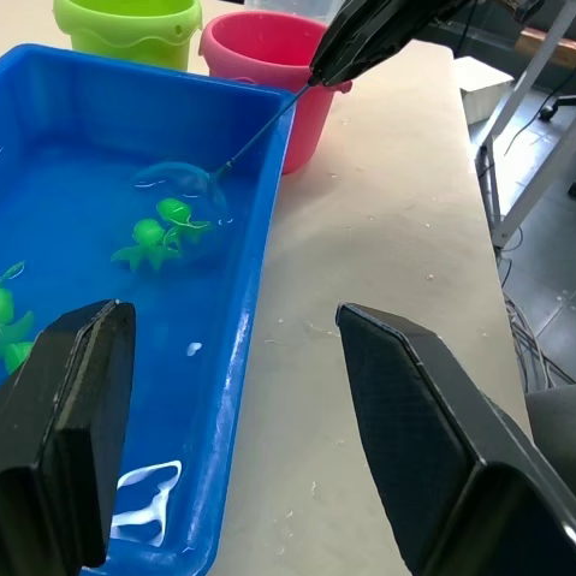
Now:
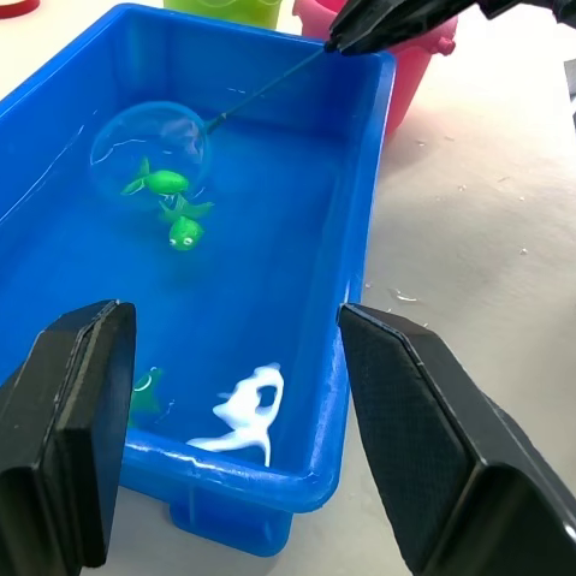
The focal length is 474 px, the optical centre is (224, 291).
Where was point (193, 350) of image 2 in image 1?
hidden
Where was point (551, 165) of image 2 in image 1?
[454, 192]
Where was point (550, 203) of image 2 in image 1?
[453, 229]
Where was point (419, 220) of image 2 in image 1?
[331, 251]
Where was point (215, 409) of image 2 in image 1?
hidden
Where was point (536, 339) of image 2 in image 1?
hidden
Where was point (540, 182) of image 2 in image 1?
[444, 208]
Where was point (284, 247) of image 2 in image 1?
[193, 287]
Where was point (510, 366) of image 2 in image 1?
hidden
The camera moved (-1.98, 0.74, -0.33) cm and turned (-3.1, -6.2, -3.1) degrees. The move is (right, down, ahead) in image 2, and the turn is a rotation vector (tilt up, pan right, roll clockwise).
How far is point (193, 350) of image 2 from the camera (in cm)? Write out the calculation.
Same point in image 1: hidden, so can't triangulate
Depth ≈ 19.3 cm
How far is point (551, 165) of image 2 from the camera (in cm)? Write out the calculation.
Same point in image 1: (454, 192)
Lens distortion: too large to triangulate
Depth ≈ 34.4 cm
